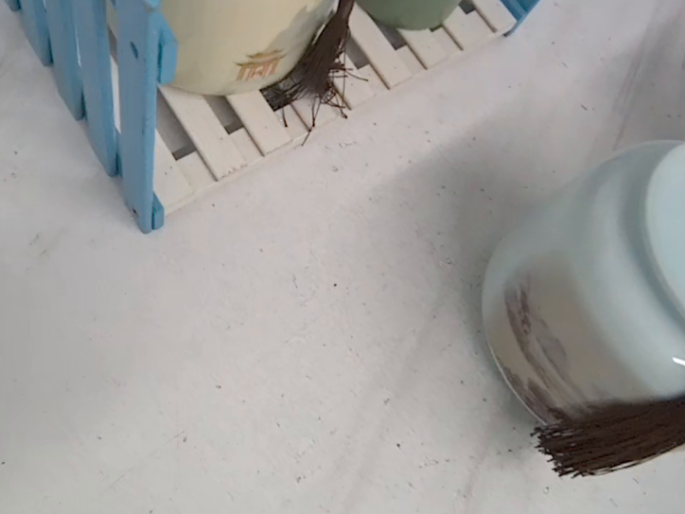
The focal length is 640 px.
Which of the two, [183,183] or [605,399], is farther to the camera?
[183,183]

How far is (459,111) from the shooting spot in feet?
1.361

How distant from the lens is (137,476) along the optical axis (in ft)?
0.905

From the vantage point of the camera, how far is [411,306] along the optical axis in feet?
1.171

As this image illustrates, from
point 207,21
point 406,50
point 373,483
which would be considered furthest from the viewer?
point 406,50

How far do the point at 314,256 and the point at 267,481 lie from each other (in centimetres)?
10.9

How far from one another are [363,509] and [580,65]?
31.7cm

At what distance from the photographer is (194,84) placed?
0.309 metres

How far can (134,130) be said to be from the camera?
0.240m

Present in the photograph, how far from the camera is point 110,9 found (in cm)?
21.8

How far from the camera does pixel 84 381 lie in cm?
27.9

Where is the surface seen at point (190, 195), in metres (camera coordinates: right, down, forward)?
(-0.079, -0.030, 0.322)

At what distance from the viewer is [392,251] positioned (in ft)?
1.191

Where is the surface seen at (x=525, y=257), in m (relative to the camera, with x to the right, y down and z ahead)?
(0.082, -0.001, 0.322)

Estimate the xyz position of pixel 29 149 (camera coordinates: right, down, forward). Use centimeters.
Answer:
(-16.0, -5.2, 30.2)

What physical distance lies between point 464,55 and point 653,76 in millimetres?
146

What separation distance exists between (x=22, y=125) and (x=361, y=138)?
0.627 ft

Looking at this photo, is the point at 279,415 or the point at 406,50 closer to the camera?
the point at 279,415

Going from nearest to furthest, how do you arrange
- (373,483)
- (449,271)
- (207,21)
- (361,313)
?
(207,21) → (373,483) → (361,313) → (449,271)

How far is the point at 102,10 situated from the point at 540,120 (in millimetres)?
304

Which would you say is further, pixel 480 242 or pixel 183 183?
pixel 480 242

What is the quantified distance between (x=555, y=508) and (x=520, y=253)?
0.121 m

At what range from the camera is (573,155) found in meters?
0.436
